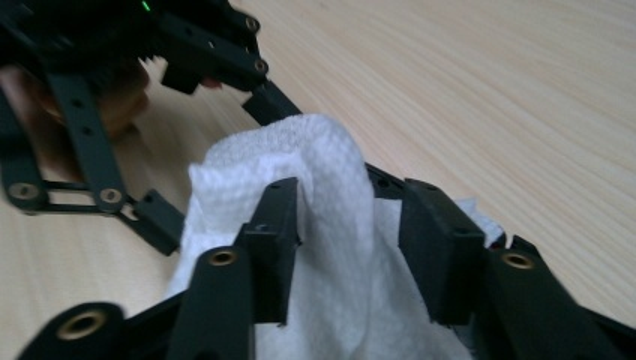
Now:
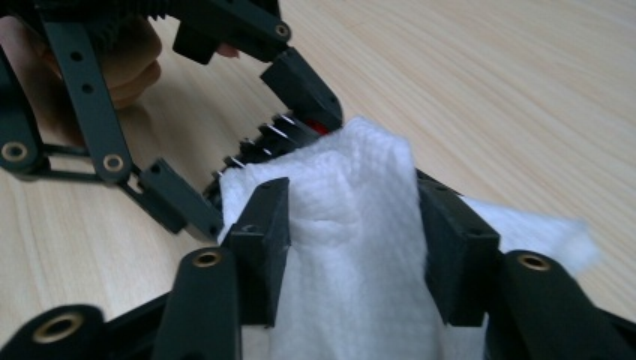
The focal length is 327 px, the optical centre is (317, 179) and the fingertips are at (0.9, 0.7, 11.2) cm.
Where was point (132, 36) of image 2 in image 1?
[125, 75]
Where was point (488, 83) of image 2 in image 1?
[467, 83]
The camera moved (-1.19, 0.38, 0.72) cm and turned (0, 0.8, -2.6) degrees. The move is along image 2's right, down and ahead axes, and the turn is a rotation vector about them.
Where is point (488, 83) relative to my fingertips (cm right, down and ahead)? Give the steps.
Match in image 1: (467, 83)
Lens distortion: small
Without the rotation = (467, 83) rotated by (0, -0.8, 2.6) degrees = (466, 90)
Shift in x = 466 − 488 = -22 px
Pixels from centre = 466 − 317 = 149 px
Depth = (focal length × move right − pixels from centre × move ahead) ÷ shift = (327 × (-1.19) − 149 × 0.72) ÷ (-22) = (-389.13 − 107.28) ÷ (-22) = -496.41 ÷ (-22) = 22.6 cm
Right of the camera = (x − centre x) × depth ÷ focal length = (488 − 317) × 22.6 ÷ 327 = 11.8 cm
Down from the camera = (y − centre y) × depth ÷ focal length = (83 − 179) × 22.6 ÷ 327 = -6.6 cm
From the fingertips = (right, down, depth) − fingertips = (11.8, -6.6, 22.6) − (0.9, 0.7, 11.2) = (10.9, -7.3, 11.4) cm
Between the fingers? no
